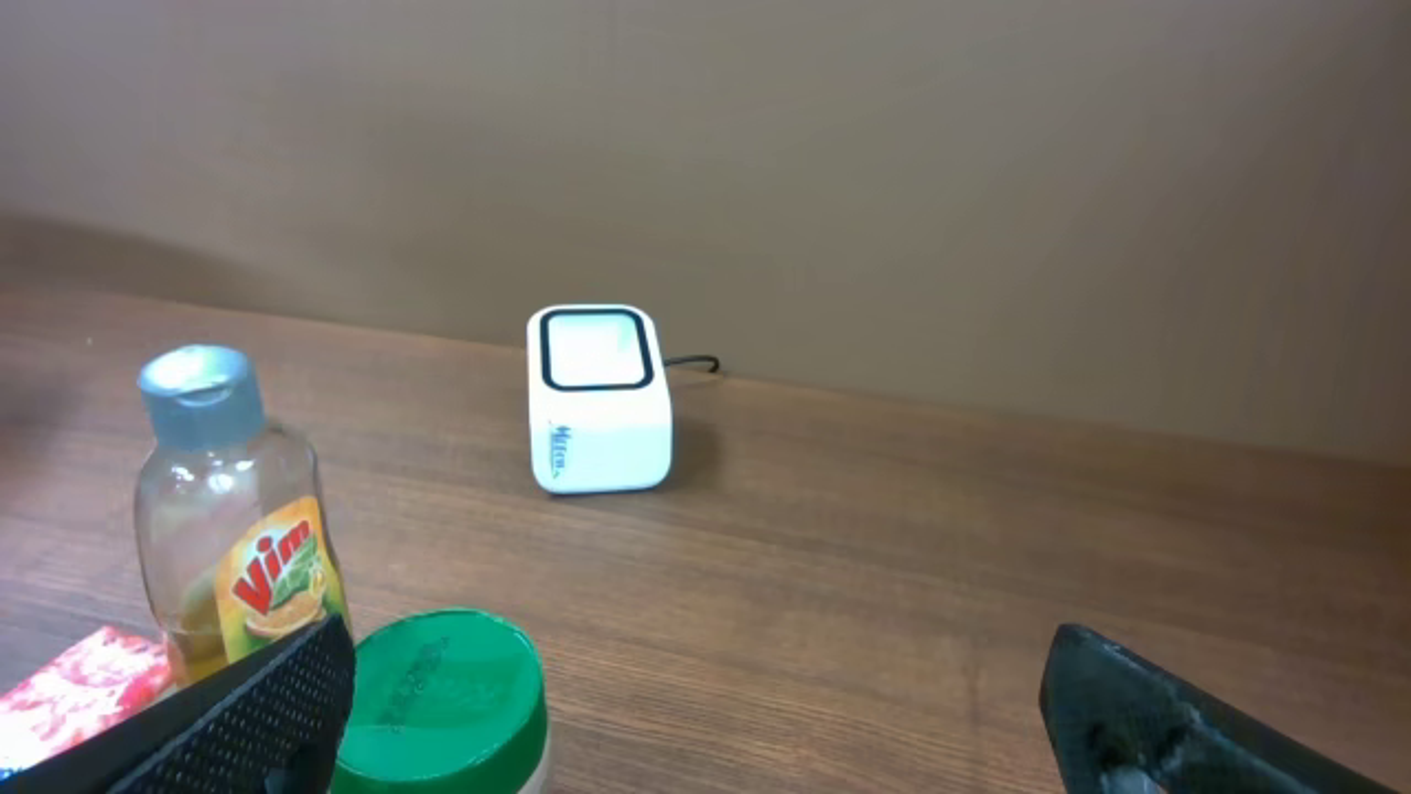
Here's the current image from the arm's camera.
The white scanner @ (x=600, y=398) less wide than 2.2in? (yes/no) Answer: No.
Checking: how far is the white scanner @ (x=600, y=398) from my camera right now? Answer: I'd estimate 44.8cm.
